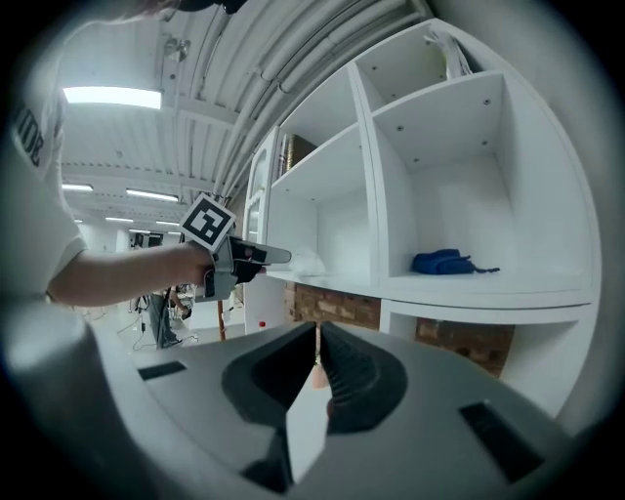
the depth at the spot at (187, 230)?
about 6.3 inches
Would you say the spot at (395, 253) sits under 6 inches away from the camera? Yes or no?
no
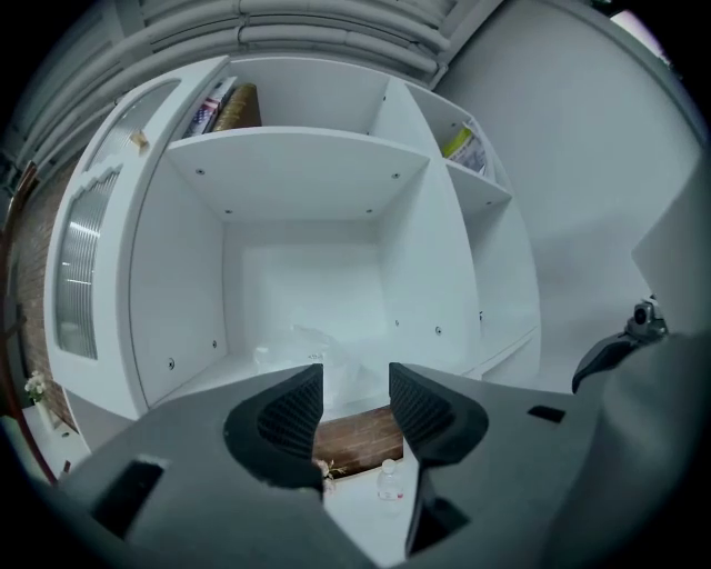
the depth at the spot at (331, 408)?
about 5.3 inches
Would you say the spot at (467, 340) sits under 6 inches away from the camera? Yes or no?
no
